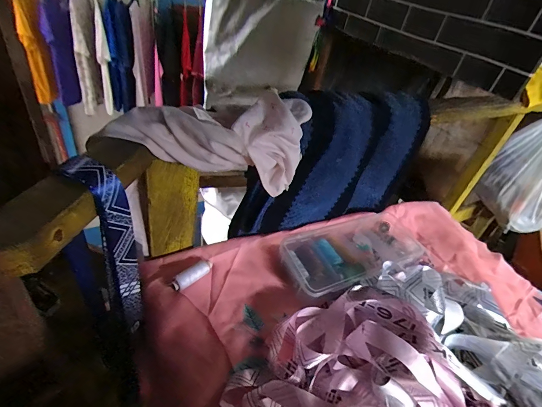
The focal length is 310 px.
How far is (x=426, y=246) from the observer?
0.614 metres

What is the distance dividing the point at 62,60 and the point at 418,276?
1.935 meters

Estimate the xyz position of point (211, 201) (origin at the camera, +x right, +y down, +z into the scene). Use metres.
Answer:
(-0.297, -0.011, 1.568)

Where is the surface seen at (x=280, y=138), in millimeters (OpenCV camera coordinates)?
(11, -78, 374)

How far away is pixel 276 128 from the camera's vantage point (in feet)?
1.125

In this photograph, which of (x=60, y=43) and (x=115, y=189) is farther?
(x=60, y=43)

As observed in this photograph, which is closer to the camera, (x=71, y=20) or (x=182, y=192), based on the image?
(x=182, y=192)

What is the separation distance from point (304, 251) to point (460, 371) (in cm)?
24.7

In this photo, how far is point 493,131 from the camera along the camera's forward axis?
2.679 ft

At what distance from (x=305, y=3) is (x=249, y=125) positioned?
0.913m

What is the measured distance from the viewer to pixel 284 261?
1.554 feet

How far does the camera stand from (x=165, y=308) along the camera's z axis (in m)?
0.415

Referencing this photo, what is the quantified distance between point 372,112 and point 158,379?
18.24 inches

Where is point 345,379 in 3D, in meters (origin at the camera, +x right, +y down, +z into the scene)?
(0.090, 0.211, 0.374)

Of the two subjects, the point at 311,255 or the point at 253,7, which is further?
the point at 253,7

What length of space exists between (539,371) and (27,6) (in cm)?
200.9

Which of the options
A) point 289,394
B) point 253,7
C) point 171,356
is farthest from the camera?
point 253,7

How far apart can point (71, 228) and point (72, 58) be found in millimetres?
1913

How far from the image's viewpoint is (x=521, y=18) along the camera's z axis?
67.8 centimetres

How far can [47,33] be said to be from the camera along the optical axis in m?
1.492

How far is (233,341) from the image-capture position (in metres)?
0.388

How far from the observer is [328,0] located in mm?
1066

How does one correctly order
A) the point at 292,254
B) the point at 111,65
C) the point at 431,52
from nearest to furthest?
the point at 292,254
the point at 431,52
the point at 111,65
